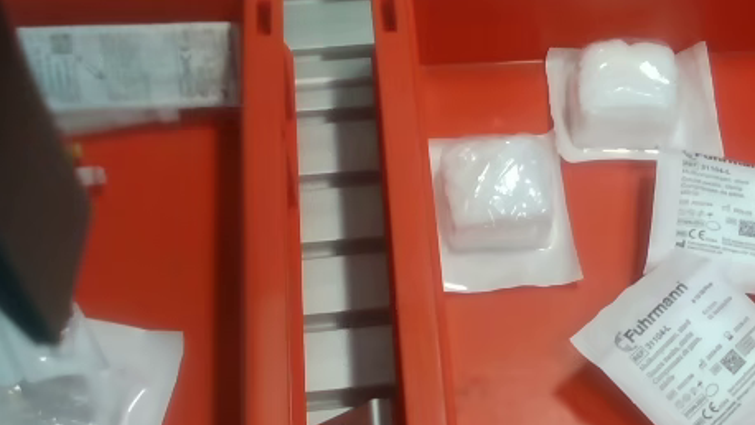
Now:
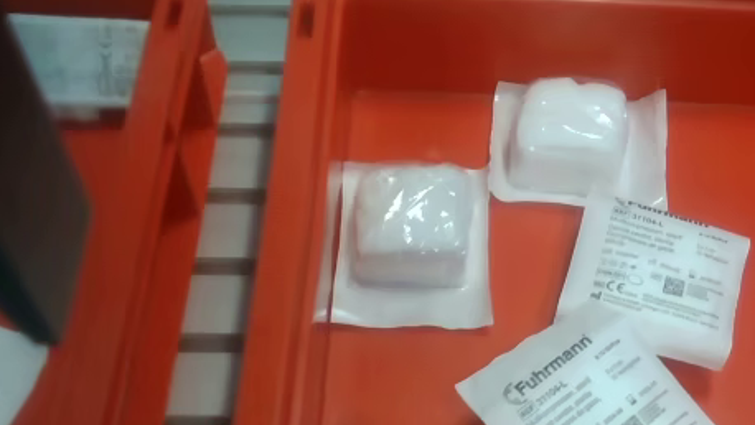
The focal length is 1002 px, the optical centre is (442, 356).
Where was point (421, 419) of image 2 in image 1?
[532, 371]
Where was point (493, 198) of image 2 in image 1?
[563, 160]
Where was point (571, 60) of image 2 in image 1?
[614, 21]
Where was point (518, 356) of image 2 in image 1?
[621, 307]
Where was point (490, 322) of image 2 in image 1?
[580, 276]
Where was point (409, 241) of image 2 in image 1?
[502, 211]
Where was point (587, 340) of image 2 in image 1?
[683, 286]
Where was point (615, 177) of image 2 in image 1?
[672, 129]
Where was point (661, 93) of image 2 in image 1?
[702, 45]
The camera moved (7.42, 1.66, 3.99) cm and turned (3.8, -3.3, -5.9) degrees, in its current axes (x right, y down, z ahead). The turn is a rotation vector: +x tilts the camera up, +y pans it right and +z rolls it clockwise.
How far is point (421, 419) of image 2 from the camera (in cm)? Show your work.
Match in image 1: (532, 371)
Lens distortion: small
Corrected for the turn = (532, 371) rotated by (-3.8, 3.3, 5.9) degrees = (585, 450)
Parallax in x = 585 - 421 = 164 px
Pixels from centre = 585 - 442 = 143 px
Depth = (focal length × move right - pixels from centre × move ahead) / parallax = (1002 × 7.42 - 143 × 3.99) / 164 = (7434.84 - 570.57) / 164 = 6864.27 / 164 = 41.9 cm
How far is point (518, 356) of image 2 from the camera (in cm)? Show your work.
Match in image 1: (621, 307)
Lens distortion: small
Corrected for the turn = (621, 307) rotated by (-3.8, 3.3, 5.9) degrees = (682, 395)
Parallax in x = 682 - 518 = 164 px
Pixels from centre = 682 - 442 = 240 px
Depth = (focal length × move right - pixels from centre × move ahead) / parallax = (1002 × 7.42 - 240 × 3.99) / 164 = (7434.84 - 957.6) / 164 = 6477.24 / 164 = 39.5 cm
